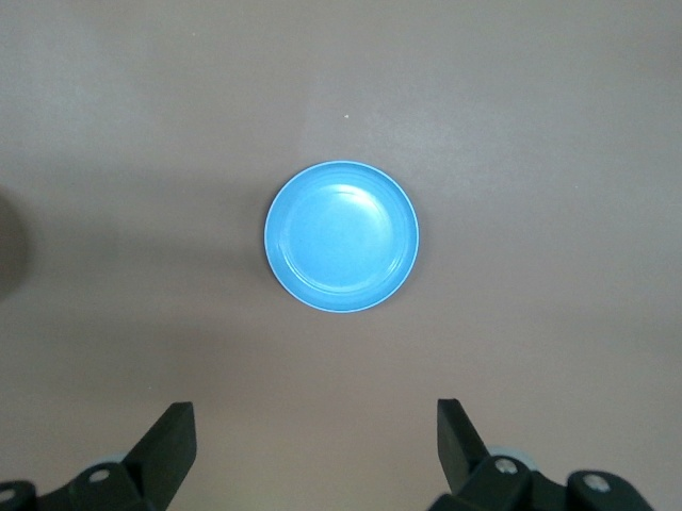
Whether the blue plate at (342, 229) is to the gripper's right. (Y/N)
Y

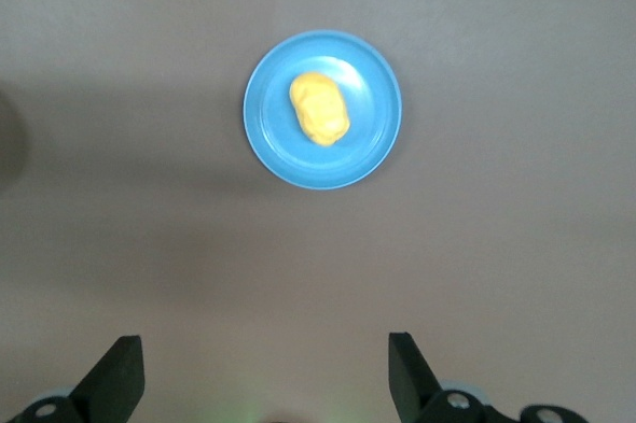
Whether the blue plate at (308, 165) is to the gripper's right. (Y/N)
Y

